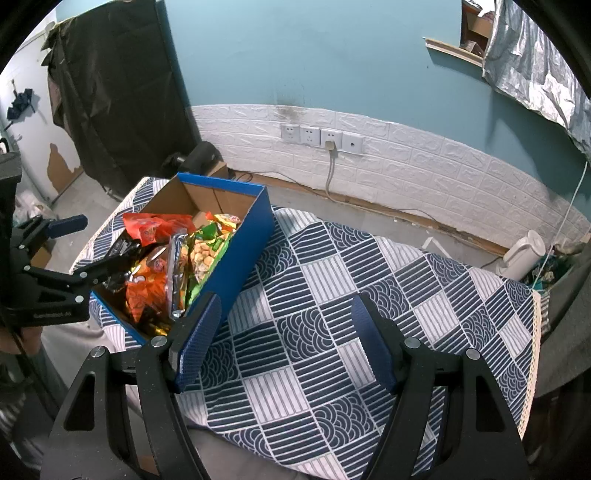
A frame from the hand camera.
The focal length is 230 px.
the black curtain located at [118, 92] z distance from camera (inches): 23.0
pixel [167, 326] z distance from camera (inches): 12.4
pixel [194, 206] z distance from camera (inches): 20.2
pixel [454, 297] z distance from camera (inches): 12.7
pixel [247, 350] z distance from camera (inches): 11.9
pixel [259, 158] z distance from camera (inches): 41.5
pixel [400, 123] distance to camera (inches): 24.6
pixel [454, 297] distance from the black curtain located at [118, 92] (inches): 48.4
